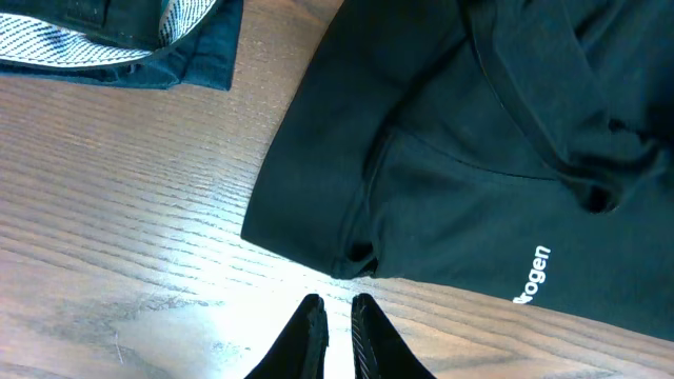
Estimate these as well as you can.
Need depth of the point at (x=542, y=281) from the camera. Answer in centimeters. Seen from the camera, the point at (x=542, y=281) lies at a depth of 23.0 cm.
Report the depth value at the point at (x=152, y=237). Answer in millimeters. The depth of the point at (x=152, y=237) is 208 mm.
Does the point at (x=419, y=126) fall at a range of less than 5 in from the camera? No.
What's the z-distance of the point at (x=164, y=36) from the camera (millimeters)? The z-distance from the camera to the point at (x=164, y=36) is 151 mm.
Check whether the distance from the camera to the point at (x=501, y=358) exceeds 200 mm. Yes.
